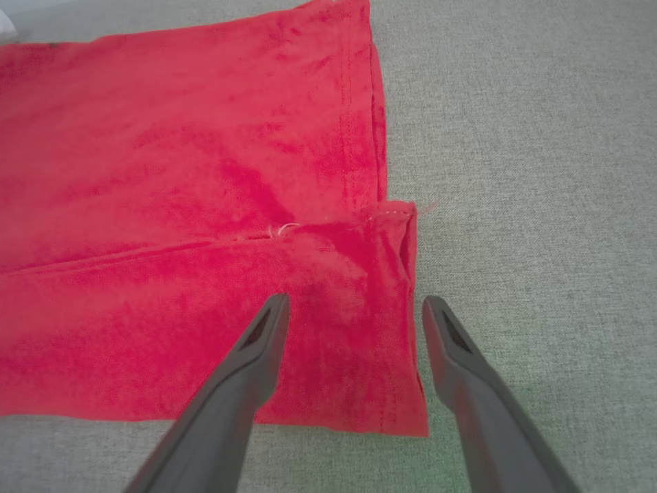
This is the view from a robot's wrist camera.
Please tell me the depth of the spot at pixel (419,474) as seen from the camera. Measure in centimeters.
12.1 cm
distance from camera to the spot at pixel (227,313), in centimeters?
15.0 cm
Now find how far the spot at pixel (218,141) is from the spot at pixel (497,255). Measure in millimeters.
157 mm
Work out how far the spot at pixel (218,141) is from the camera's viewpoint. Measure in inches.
7.7 in
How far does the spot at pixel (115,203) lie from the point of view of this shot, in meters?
0.185 m
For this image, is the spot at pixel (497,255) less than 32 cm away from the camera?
yep
